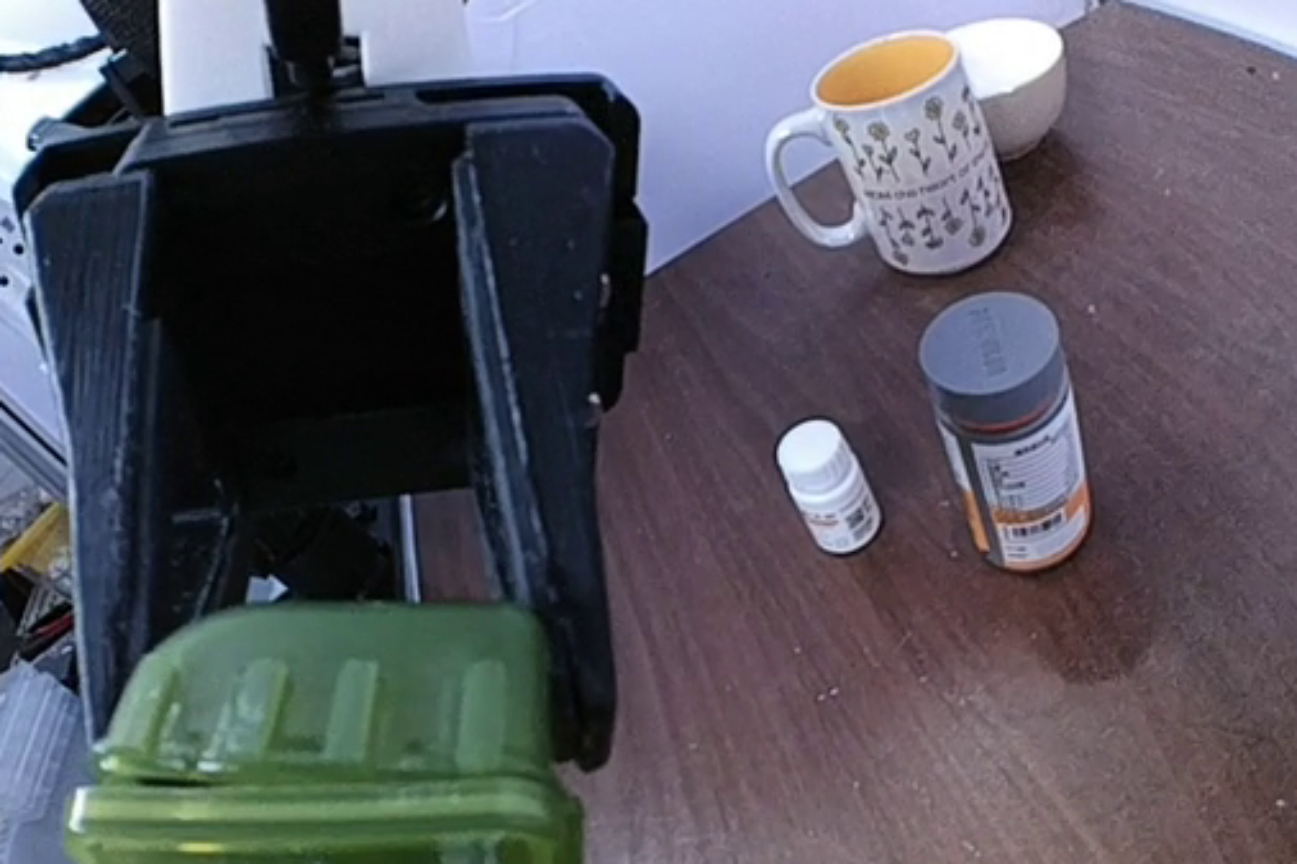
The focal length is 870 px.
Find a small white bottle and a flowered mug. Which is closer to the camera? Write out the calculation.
Small white bottle: pixel (824, 473), depth ≈ 35.1 cm
Flowered mug: pixel (898, 114), depth ≈ 39.0 cm
Comparison: 35.1 < 39.0
Closer to the camera: small white bottle
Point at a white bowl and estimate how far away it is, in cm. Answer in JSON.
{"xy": [1011, 55], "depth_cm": 47.8}
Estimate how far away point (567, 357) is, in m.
0.10
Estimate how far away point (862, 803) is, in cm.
29.9
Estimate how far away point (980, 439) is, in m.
0.28
